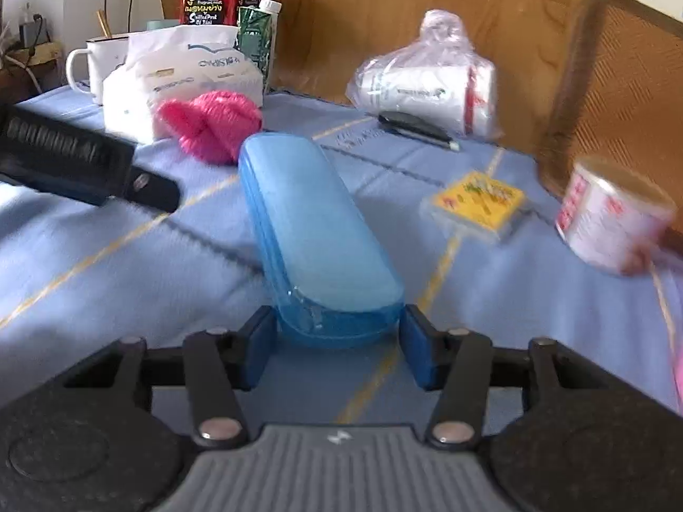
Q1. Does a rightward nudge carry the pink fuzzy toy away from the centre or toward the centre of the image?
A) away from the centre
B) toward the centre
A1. B

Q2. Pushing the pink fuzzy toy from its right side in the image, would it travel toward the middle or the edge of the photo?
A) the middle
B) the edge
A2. B

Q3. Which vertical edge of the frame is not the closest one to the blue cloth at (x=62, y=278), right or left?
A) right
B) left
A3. A

